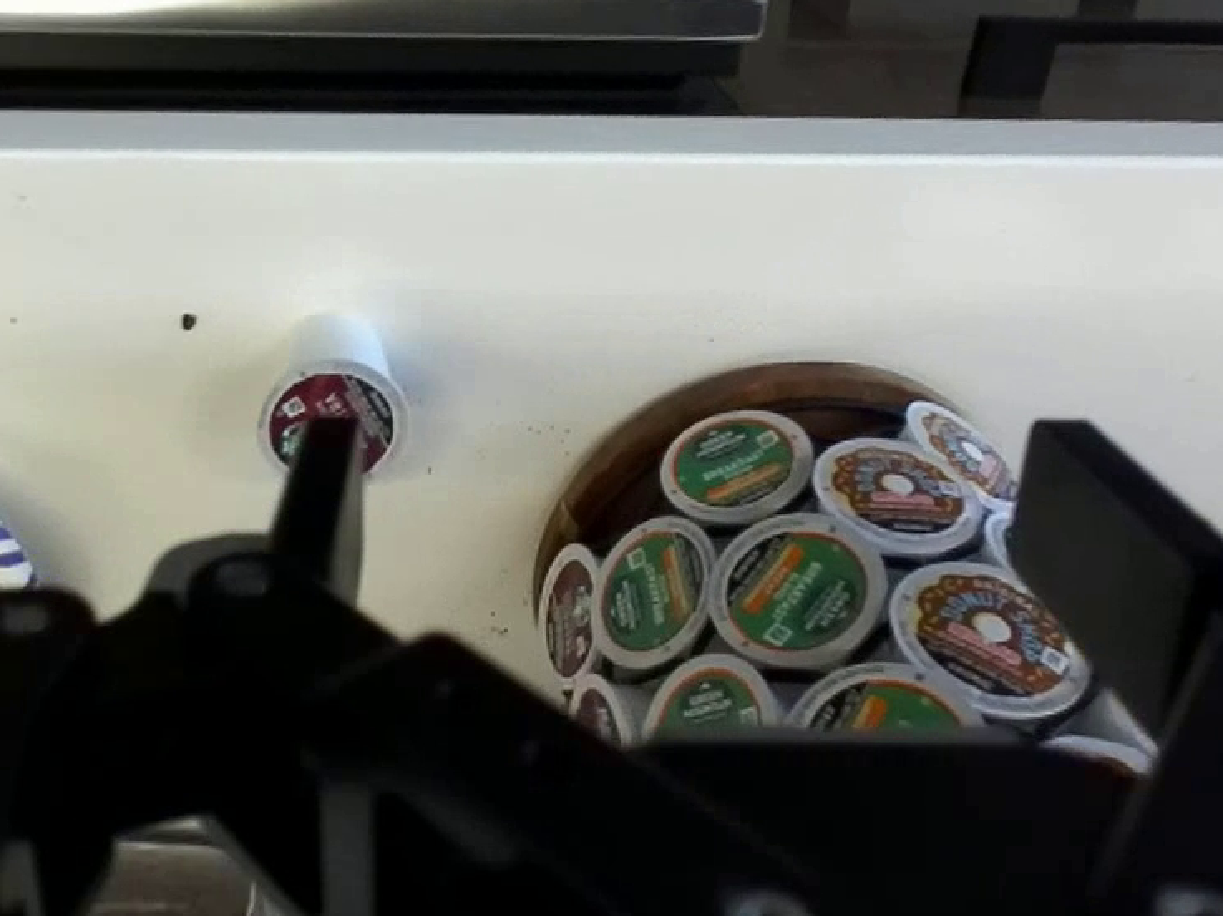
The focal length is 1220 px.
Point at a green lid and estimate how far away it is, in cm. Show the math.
Position in the image: (797, 593)
Endpoints: (730, 544), (863, 644)
Size in pixels = sqrt((863 - 730)^2 + (644 - 544)^2) = 166 px
True size: about 4.9 cm
Depth = focal length * true size / size in pixels = 1220 * 4.9 / 166 = 36.0 cm
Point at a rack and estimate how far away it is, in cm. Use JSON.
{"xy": [623, 482], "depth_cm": 43.9}
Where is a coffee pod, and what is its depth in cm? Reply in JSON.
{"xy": [336, 359], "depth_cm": 38.1}
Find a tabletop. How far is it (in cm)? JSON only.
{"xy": [1212, 279], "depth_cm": 44.4}
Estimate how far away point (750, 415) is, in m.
0.41
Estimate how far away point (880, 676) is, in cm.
30.4
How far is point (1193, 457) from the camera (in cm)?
48.3
